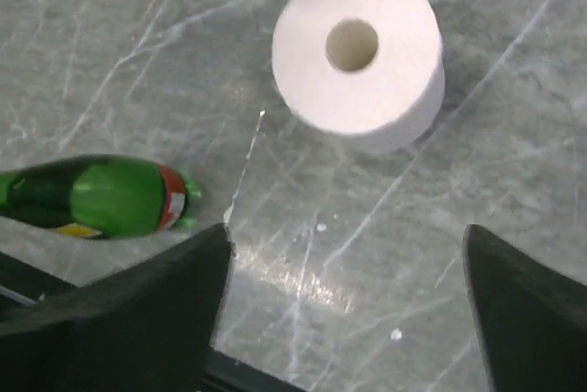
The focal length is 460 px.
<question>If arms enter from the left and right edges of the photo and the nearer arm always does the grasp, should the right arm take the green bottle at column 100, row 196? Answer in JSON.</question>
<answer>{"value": "no"}</answer>
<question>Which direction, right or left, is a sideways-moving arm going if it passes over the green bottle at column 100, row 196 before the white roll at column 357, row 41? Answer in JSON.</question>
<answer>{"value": "right"}</answer>
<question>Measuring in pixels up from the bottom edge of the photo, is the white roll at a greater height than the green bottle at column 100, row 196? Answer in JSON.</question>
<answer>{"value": "yes"}</answer>
